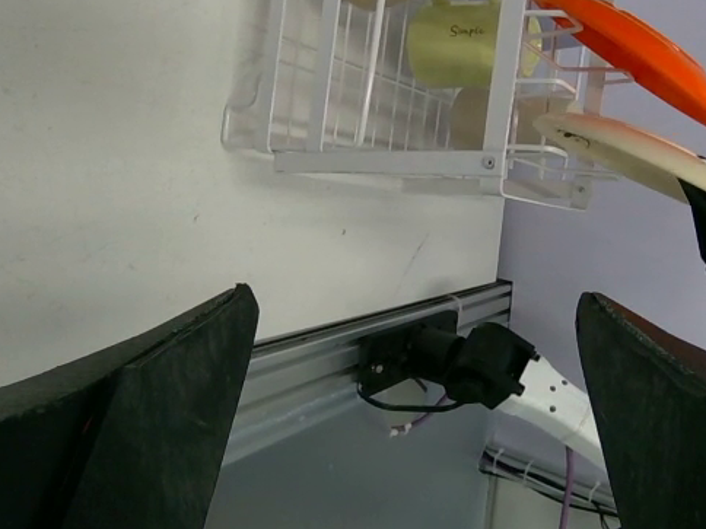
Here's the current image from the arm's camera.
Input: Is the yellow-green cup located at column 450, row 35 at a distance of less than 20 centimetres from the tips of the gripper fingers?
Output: no
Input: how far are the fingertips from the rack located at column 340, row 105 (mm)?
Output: approximately 436 millimetres
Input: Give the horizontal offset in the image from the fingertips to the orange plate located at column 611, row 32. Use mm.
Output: right by 98 millimetres
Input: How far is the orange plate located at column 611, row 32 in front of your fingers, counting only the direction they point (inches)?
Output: approximately 7.9 inches
